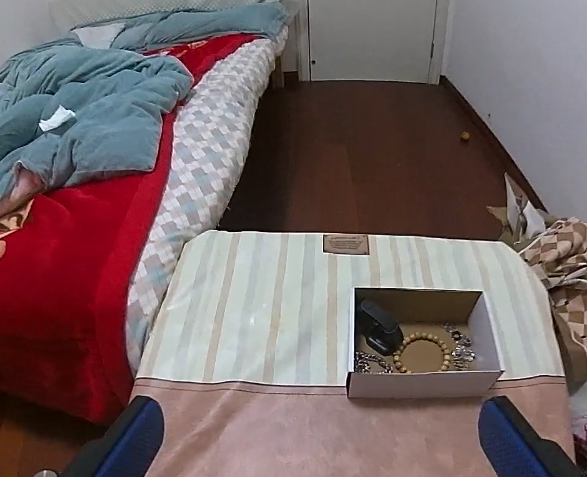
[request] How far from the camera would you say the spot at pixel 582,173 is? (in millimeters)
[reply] 994 millimeters, roughly.
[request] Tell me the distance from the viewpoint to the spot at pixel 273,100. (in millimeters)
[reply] Close to 2191 millimeters.
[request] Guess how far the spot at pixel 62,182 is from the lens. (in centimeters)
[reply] Around 75.8 centimeters.
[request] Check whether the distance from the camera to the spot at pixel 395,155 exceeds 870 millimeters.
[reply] Yes
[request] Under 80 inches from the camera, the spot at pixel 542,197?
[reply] Yes
